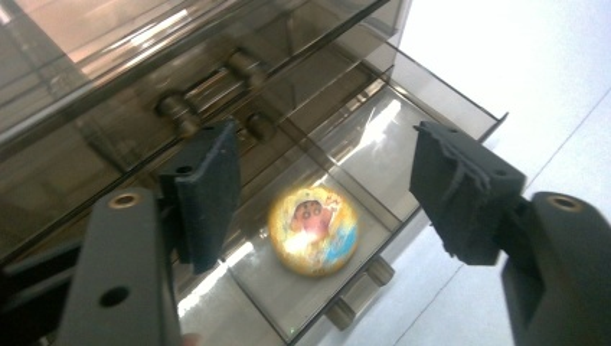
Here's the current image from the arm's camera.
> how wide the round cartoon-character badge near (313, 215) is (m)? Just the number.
0.041
